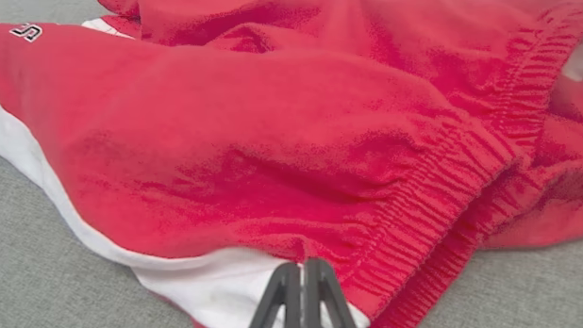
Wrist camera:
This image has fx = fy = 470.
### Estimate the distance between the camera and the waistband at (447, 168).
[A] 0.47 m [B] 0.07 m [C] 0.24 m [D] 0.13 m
D

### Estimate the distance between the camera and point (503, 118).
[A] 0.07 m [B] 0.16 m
B

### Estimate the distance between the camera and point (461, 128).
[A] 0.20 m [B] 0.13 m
B

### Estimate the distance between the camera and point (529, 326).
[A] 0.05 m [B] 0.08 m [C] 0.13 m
C

